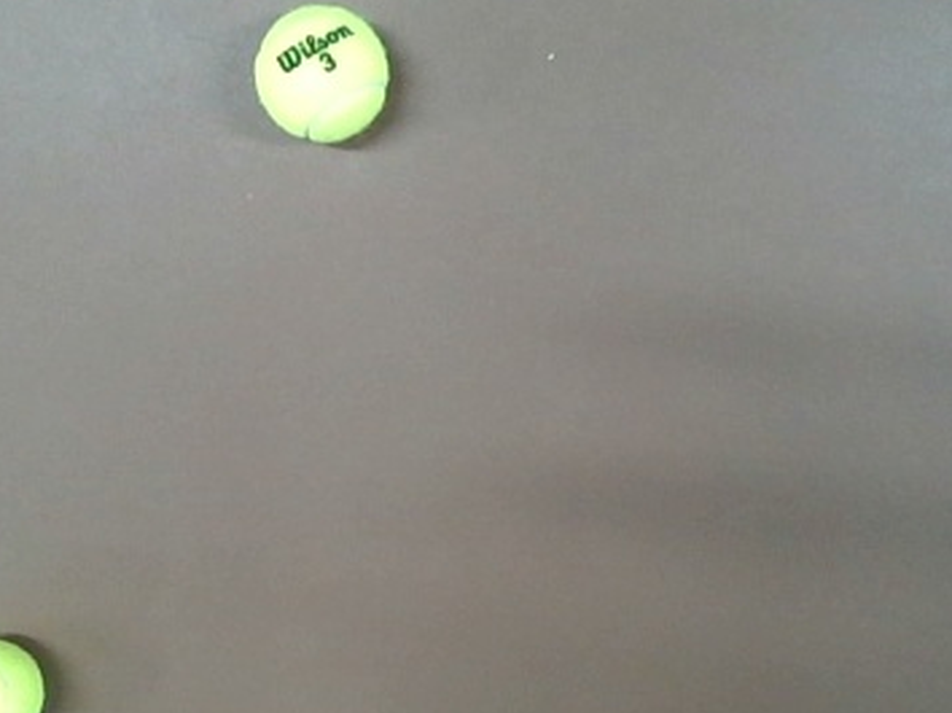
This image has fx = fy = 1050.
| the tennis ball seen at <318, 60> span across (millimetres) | 68 |
